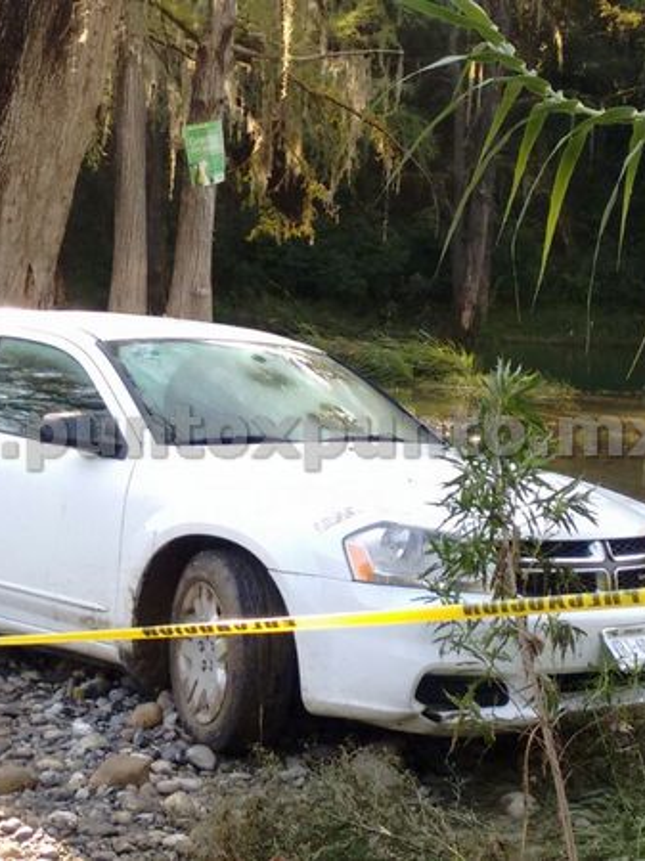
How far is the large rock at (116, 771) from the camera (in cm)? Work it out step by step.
Endpoints: (95, 769), (150, 772)
Real span: about 17.6 cm
Apparent span = sqrt((150 - 95)^2 + (772 - 769)^2) = 55 px
Focal length: about 1580 px
Distance from the camera = focal length * real span / apparent span = 1580 * 17.6 / 55 = 505.6 cm
